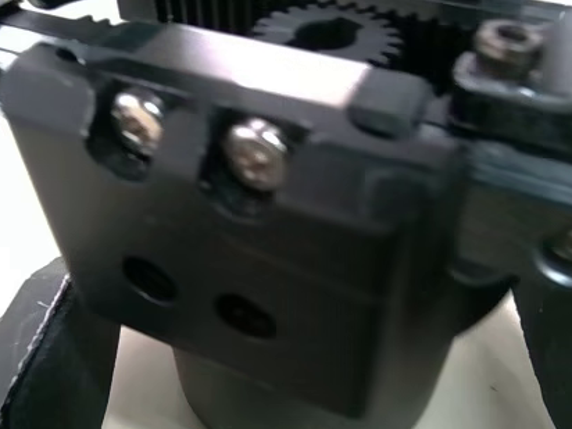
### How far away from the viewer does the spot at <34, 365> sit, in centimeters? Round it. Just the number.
6

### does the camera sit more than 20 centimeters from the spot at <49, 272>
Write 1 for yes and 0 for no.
0

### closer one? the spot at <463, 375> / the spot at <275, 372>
spot at <275, 372>

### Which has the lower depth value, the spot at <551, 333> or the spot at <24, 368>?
spot at <24, 368>

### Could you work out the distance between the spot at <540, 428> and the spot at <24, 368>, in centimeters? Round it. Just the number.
8

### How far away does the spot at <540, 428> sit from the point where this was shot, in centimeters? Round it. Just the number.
9

